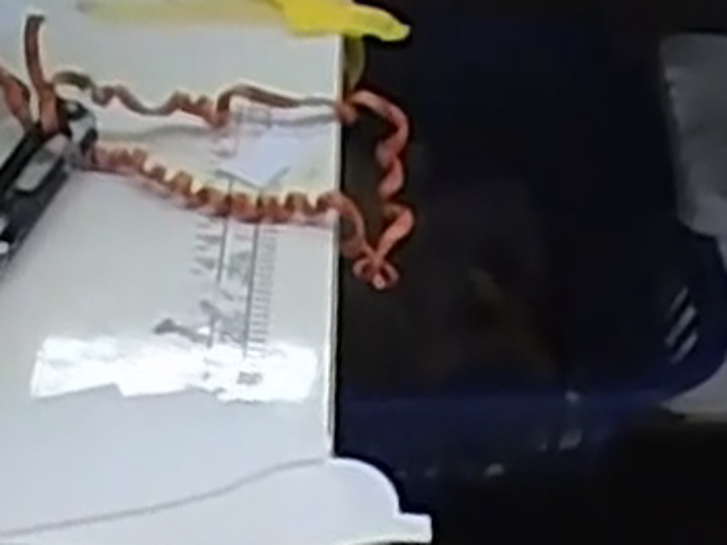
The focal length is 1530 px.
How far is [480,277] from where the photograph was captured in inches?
42.89

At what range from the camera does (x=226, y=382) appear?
0.386 meters

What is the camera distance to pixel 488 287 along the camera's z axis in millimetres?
1081

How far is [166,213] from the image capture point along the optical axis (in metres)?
0.434

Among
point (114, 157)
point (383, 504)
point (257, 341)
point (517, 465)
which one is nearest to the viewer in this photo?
point (383, 504)

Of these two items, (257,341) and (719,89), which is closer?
(257,341)

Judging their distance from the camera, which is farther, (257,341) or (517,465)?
(517,465)

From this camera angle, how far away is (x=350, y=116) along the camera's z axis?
19.04 inches

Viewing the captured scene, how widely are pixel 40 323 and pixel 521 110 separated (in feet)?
2.560

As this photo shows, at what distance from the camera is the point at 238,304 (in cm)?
41.2

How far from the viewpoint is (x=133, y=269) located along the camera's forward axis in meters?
0.417

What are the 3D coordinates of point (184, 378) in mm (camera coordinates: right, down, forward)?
(-45, 27, 387)

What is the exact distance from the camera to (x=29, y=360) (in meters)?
0.386

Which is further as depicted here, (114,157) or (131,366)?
(114,157)

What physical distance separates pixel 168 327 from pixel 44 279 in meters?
0.037

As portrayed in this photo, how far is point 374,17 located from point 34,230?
0.513 ft

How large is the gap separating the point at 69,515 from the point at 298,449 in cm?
5.6

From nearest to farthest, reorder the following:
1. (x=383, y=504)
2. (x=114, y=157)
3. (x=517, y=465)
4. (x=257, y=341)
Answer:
1. (x=383, y=504)
2. (x=257, y=341)
3. (x=114, y=157)
4. (x=517, y=465)

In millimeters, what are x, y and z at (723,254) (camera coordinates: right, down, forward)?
(225, -11, 978)

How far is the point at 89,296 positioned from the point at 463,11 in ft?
2.235

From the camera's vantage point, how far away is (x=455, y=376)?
3.479 feet

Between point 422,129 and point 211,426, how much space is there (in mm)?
811

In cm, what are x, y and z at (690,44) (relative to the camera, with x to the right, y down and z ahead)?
(22.4, -15.6, 106.3)
